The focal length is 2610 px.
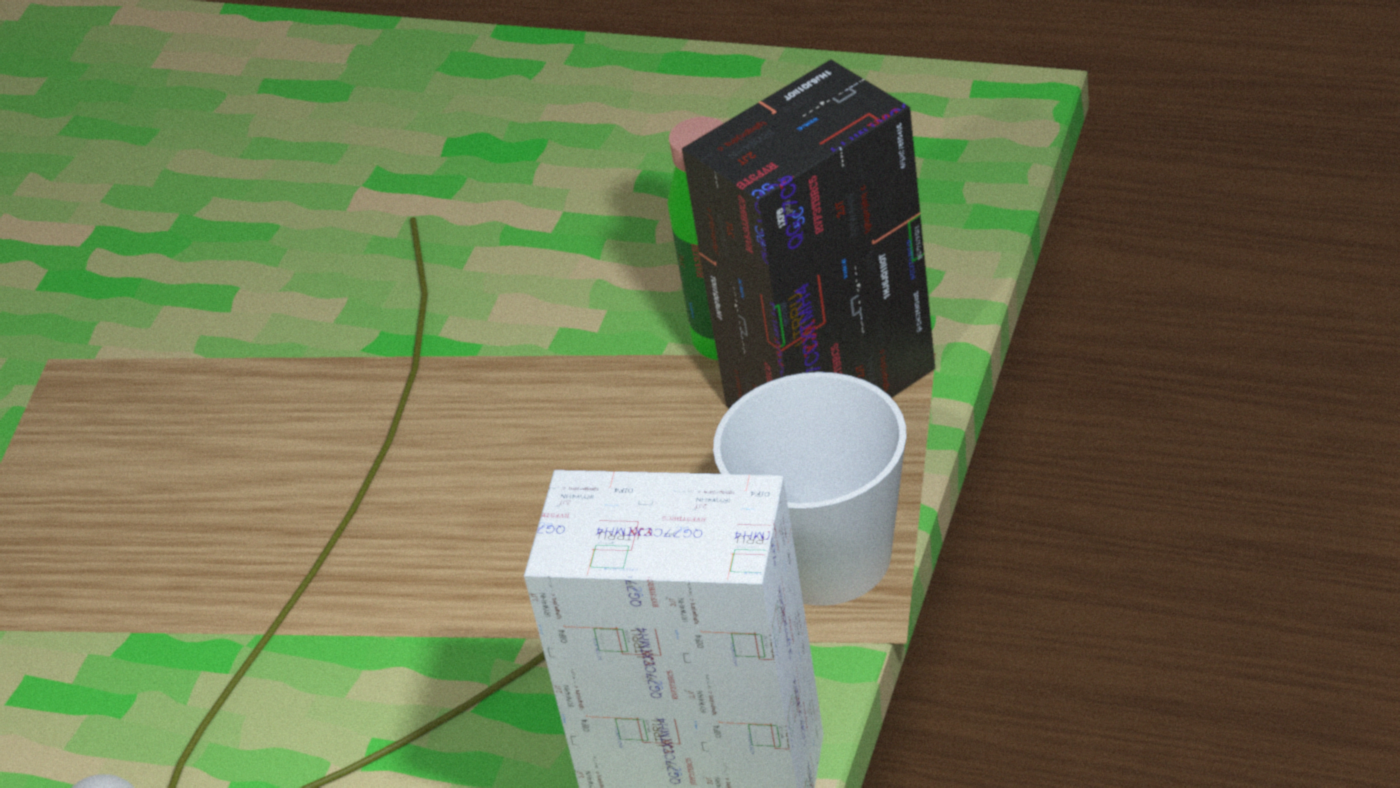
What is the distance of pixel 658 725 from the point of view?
111.7cm

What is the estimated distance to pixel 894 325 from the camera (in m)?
1.328

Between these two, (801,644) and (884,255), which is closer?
(801,644)

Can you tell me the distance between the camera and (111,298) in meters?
1.505

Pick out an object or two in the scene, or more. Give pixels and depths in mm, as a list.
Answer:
- cup [824, 462]: 1284 mm

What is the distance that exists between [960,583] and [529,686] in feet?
2.961

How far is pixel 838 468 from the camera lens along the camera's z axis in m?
1.284

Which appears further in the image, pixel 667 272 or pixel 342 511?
pixel 667 272

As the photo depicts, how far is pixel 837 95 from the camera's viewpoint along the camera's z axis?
1265mm

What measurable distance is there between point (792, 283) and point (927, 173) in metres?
0.255

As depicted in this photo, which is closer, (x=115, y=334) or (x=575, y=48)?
(x=115, y=334)

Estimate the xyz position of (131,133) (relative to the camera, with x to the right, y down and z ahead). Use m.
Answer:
(-0.354, -0.162, 1.623)

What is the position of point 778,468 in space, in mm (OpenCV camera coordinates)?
(39, 37, 1280)

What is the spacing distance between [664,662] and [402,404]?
1.183 ft

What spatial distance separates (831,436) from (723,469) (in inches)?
3.09

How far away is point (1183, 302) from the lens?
2308mm

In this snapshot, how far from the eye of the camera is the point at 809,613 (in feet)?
4.121

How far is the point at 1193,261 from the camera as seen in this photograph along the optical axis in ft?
7.697
